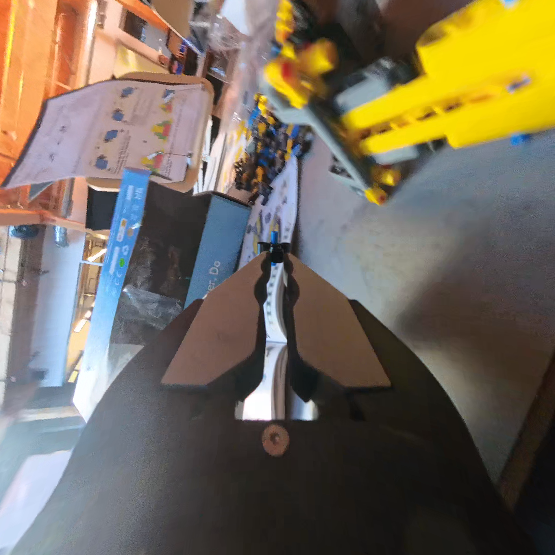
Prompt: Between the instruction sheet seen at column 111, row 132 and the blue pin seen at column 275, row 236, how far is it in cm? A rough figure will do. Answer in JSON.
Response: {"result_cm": 59}

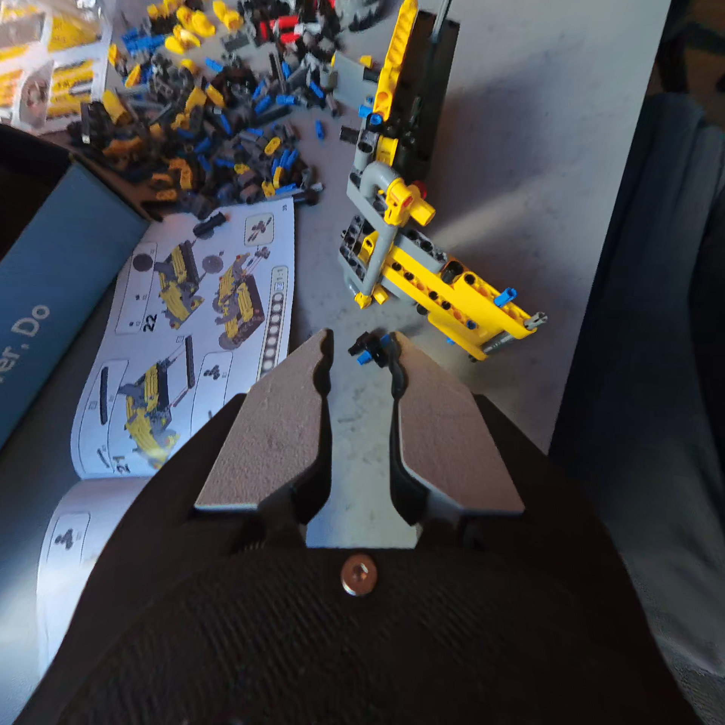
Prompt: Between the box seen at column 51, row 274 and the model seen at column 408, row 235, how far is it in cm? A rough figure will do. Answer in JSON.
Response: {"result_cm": 21}

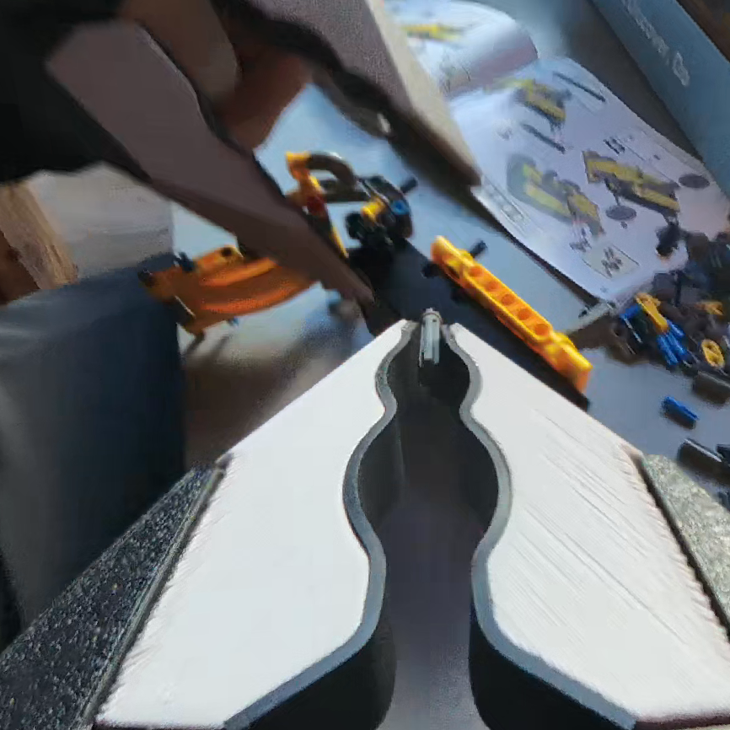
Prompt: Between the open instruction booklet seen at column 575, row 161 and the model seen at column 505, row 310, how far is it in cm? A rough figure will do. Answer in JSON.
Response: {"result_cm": 19}

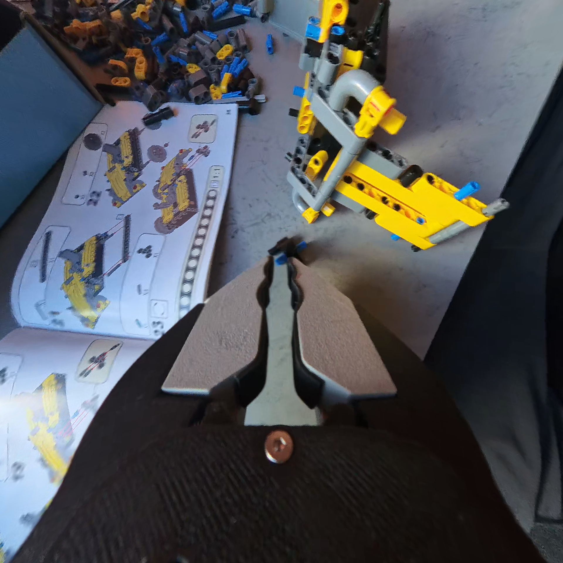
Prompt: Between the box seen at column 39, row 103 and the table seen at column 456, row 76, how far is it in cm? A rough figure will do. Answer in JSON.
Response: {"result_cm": 30}

